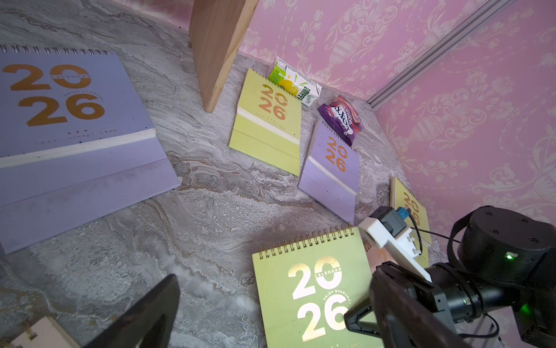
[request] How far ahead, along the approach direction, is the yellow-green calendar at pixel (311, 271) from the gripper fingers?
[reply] The yellow-green calendar at pixel (311, 271) is 11.0 centimeters ahead.
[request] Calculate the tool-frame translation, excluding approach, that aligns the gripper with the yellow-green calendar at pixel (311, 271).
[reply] In the tool frame, pointing the fingers straight at the yellow-green calendar at pixel (311, 271) calls for a shift of 4.7 centimeters to the right and 13.7 centimeters down.
